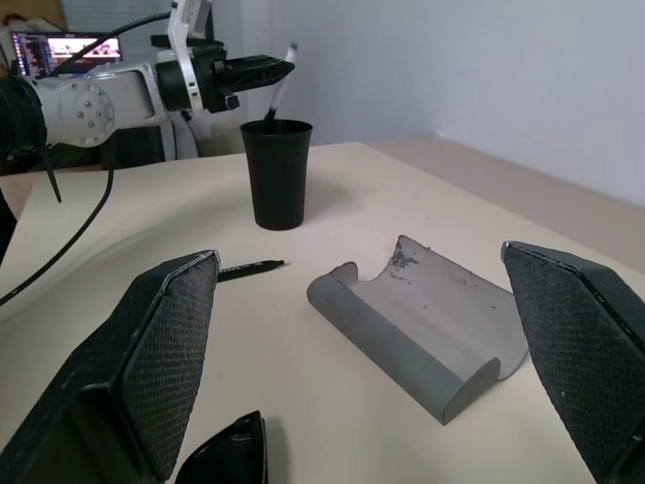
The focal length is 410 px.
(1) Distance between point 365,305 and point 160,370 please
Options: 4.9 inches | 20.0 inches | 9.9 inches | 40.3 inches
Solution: 9.9 inches
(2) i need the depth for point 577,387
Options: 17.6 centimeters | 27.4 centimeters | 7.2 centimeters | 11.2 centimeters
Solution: 7.2 centimeters
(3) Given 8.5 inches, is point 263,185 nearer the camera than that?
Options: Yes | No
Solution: No
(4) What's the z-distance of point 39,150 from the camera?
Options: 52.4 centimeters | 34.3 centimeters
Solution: 34.3 centimeters
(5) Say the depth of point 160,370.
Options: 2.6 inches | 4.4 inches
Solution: 2.6 inches
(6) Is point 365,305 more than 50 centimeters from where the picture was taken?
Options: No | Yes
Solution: No
